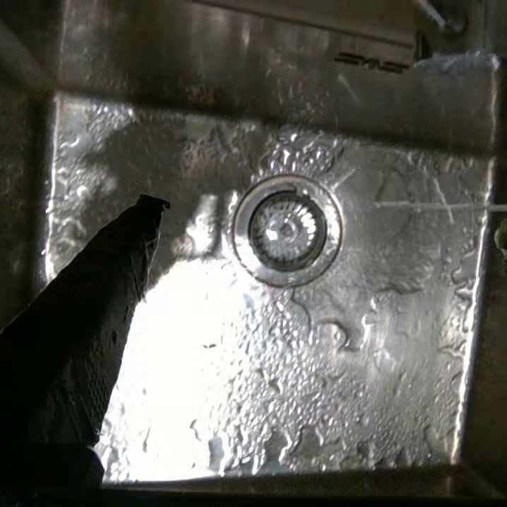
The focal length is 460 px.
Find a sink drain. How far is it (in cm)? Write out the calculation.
Pixel: (286, 227)
Edge pixels: (287, 176), (287, 286)
Size in pixels = 286 - 176 = 110 px
Physical size ≈ 11.3 cm
Depth = focal length * physical size / size in pixels = 460 * 11.3 / 110 = 47.3 cm
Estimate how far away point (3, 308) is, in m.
0.38
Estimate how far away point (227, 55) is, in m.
0.31
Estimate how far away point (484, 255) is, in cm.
51.2
